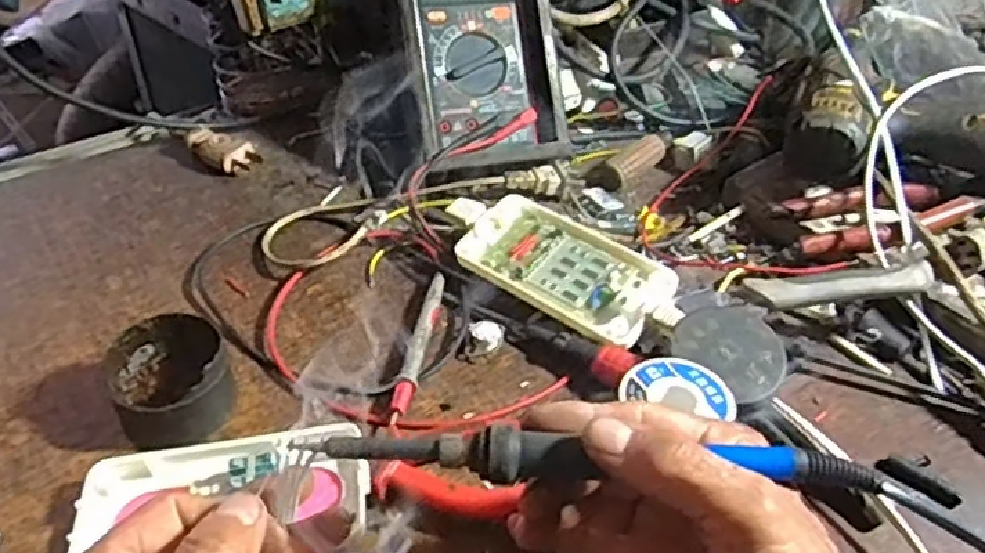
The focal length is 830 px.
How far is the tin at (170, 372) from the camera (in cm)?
42.6
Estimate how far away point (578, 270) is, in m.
0.483
